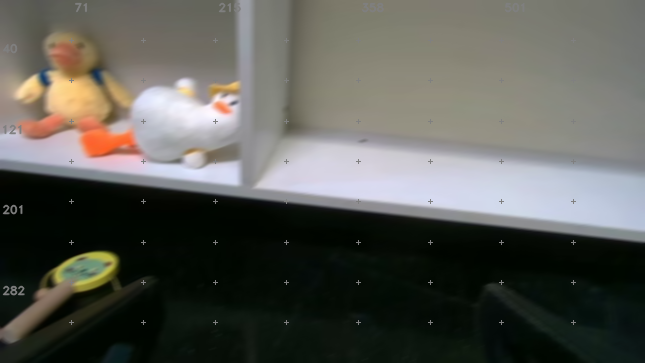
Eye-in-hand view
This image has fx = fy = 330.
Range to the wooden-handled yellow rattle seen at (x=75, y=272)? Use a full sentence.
The depth of the wooden-handled yellow rattle seen at (x=75, y=272) is 0.293 m.
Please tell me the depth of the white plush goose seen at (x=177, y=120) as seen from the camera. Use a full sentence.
Measured from the camera, the white plush goose seen at (x=177, y=120) is 0.307 m away.
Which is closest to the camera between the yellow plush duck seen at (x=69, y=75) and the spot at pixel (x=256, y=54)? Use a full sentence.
Of the yellow plush duck seen at (x=69, y=75) and the spot at pixel (x=256, y=54), the lower depth value goes to the spot at pixel (x=256, y=54).
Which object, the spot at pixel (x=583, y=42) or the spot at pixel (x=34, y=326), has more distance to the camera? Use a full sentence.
Of the spot at pixel (x=583, y=42) and the spot at pixel (x=34, y=326), the camera is farther from the spot at pixel (x=583, y=42).
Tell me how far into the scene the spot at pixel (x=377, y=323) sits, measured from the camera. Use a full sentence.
In camera coordinates, the spot at pixel (x=377, y=323) has a depth of 0.285 m.
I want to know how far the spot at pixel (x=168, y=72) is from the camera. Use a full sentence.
The spot at pixel (x=168, y=72) lies at roughly 0.447 m from the camera.
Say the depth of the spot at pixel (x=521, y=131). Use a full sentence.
Judging by eye, the spot at pixel (x=521, y=131) is 0.476 m from the camera.
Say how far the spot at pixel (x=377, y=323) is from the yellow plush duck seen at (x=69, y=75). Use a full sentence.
The distance of the spot at pixel (x=377, y=323) from the yellow plush duck seen at (x=69, y=75) is about 0.433 m.
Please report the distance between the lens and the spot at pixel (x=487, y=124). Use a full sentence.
The spot at pixel (x=487, y=124) lies at roughly 0.474 m from the camera.
